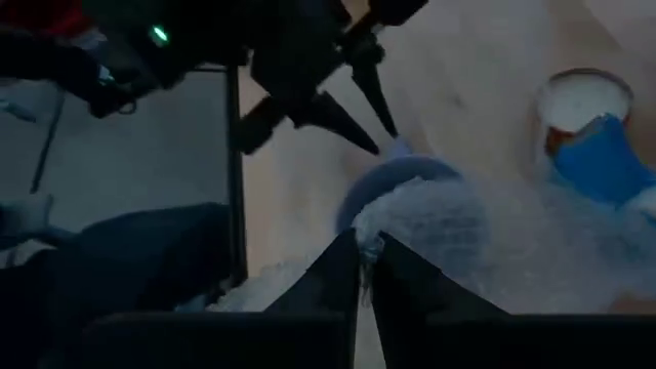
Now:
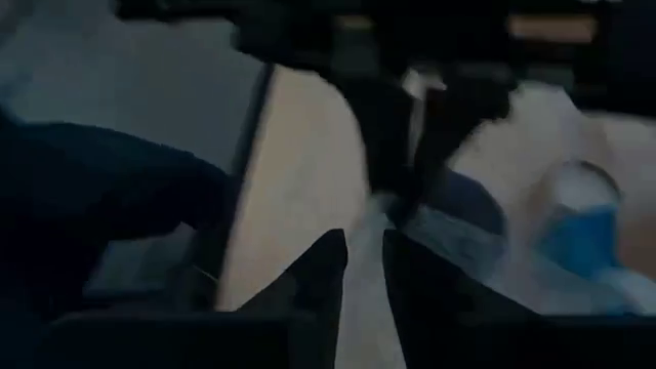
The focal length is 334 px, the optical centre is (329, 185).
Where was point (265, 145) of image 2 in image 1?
[251, 181]
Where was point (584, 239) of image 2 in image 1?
[600, 163]
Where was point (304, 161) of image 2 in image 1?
[291, 184]
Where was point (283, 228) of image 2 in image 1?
[290, 259]
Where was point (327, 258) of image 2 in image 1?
on the gripper
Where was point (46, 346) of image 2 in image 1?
on the gripper
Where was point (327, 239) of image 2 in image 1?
on the gripper
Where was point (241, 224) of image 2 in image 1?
[252, 270]
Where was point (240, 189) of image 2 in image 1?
[242, 234]
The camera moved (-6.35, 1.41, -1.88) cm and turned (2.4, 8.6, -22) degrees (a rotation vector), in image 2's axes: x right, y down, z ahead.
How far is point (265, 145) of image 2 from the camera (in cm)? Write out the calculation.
Same point in image 1: (251, 181)
Lens distortion: small
Without the rotation = (251, 181) rotated by (-2.4, -8.6, 22) degrees = (202, 155)
Shift in x = 202 - 265 = -63 px
Pixels from centre = 202 - 329 = -127 px
Depth = (focal length * move right - pixels from centre * move ahead) / shift = (334 * (-6.35) - (-127) * (-1.88)) / (-63) = (-2120.9 - 238.76) / (-63) = -2359.66 / (-63) = 37.5 cm
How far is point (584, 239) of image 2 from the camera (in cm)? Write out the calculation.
Same point in image 1: (600, 163)
Lens distortion: small
Without the rotation = (600, 163) rotated by (-2.4, -8.6, 22) degrees = (515, 263)
Shift in x = 515 - 584 = -69 px
Pixels from centre = 515 - 329 = 186 px
Depth = (focal length * move right - pixels from centre * move ahead) / shift = (334 * (-6.35) - 186 * (-1.88)) / (-69) = (-2120.9 - (-349.68)) / (-69) = -1771.22 / (-69) = 25.7 cm
